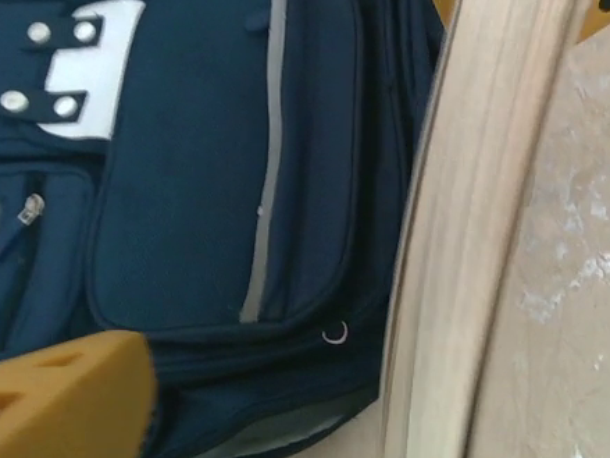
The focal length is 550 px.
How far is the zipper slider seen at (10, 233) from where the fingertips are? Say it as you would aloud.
thirty centimetres
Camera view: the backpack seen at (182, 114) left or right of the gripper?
left
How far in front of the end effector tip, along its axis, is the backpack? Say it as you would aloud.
twenty-two centimetres
